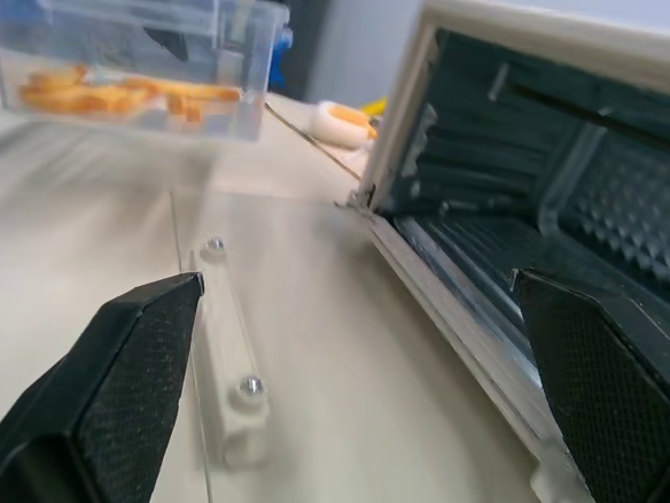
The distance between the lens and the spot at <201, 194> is 38 cm.
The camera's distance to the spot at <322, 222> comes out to 39 cm.
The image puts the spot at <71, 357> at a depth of 6 cm.
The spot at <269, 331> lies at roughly 25 cm from the camera.
